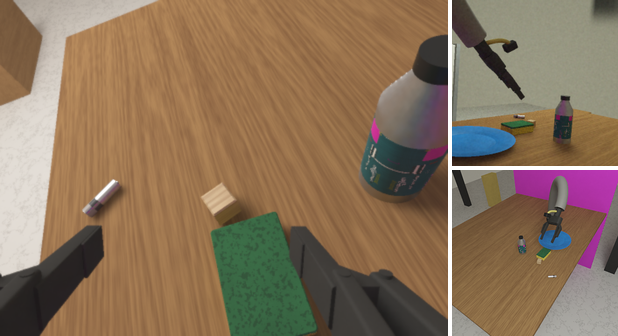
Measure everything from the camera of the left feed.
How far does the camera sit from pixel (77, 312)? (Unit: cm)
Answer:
28.8
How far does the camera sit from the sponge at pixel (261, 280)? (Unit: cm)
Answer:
23.6
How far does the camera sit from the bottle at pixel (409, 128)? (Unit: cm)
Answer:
19.4
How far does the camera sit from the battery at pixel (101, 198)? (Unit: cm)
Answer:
34.4
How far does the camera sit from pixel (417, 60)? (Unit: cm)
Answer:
17.5
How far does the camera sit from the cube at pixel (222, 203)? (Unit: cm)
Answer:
28.5
